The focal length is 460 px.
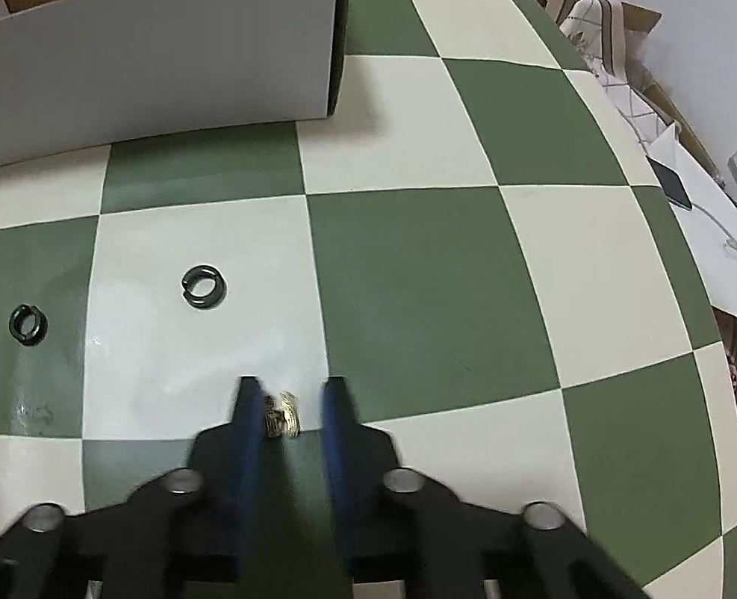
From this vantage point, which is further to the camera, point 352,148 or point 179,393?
point 352,148

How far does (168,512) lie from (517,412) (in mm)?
109

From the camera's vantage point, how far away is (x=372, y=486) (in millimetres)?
79

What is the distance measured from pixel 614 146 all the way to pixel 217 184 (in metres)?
0.19

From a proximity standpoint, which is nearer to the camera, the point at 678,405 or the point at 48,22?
the point at 48,22

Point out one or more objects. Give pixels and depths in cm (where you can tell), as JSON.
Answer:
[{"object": "white cardboard box", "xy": [145, 67], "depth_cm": 12.8}, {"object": "small gold earring", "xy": [281, 412], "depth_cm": 12.7}, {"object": "phone", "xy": [668, 187]}]

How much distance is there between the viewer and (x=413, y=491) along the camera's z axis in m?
0.07

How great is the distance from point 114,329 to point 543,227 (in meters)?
0.16

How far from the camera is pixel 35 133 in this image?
13.7 centimetres

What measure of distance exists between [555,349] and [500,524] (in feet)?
0.30

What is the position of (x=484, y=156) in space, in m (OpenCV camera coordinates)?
(0.049, -0.057, 0.178)

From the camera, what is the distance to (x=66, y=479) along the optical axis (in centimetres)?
10.7

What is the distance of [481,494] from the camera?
0.415 feet

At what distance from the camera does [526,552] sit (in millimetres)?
61

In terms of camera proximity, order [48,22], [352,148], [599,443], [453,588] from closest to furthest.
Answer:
1. [453,588]
2. [48,22]
3. [599,443]
4. [352,148]

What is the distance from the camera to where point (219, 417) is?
0.406 ft

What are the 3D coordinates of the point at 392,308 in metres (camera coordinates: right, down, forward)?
(0.008, 0.003, 0.146)

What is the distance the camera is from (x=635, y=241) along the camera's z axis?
0.574 feet
